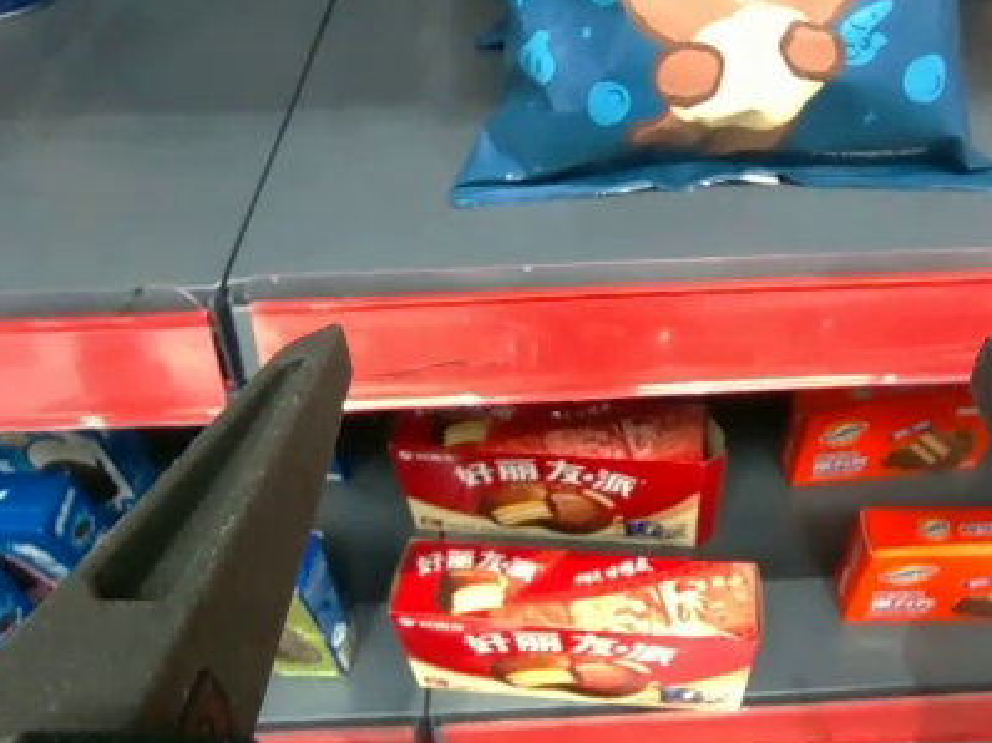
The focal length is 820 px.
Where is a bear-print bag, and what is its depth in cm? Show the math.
Location: (726, 56)
Edges: (507, 69), (958, 54)
Span in the image = √((958 - 507)² + (69 - 54)²) = 451 px
True span ≈ 14.8 cm
Distance from the camera = focal length · true span / span in the image = 820 · 14.8 / 451 = 26.9 cm
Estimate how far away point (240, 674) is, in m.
0.082
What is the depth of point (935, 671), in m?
0.571
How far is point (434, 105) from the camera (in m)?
0.334
